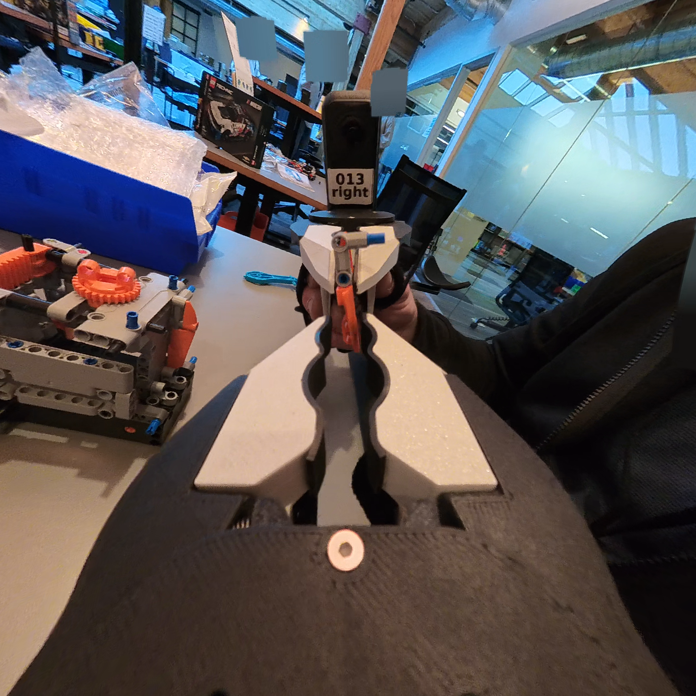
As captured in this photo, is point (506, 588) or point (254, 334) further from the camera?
point (254, 334)

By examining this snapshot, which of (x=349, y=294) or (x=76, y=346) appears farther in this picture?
(x=76, y=346)

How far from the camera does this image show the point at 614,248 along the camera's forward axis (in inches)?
67.28

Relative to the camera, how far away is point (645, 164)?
1.645m

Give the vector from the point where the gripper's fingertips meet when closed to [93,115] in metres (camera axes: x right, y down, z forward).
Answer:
(-0.277, -0.238, 0.167)

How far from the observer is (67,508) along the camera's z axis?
0.529 feet

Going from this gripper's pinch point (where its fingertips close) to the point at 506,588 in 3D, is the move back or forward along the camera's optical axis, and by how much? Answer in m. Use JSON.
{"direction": "back", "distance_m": 0.107}

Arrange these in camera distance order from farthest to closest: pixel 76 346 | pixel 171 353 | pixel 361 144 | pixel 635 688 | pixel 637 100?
pixel 637 100 > pixel 361 144 > pixel 171 353 > pixel 76 346 > pixel 635 688

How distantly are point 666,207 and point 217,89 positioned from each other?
7.653 feet

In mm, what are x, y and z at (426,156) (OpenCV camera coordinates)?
(1225, -2970, 4535)

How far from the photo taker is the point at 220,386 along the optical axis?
0.883 feet

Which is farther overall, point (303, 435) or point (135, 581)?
point (303, 435)

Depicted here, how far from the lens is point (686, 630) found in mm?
170

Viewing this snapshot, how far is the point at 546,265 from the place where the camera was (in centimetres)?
258.9

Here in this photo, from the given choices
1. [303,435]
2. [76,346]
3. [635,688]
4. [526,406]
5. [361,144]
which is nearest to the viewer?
[635,688]

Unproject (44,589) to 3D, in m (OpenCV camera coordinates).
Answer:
(-0.142, 0.113, 0.136)

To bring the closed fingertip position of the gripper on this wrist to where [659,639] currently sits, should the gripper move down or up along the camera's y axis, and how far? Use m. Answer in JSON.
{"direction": "down", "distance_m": 0.192}

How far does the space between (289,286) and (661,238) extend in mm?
464

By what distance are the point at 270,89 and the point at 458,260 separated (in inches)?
116.43

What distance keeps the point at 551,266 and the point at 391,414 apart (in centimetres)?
310.2

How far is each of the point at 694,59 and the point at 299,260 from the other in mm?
4241

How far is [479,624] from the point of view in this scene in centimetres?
4.1

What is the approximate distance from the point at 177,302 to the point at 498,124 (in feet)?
12.904

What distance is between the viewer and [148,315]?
16.4 centimetres

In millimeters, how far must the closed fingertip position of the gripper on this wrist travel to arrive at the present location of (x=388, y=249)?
54

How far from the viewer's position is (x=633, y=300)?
29.5 cm

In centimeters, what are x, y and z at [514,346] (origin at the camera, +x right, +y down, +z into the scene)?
(23.8, -0.3, 41.8)
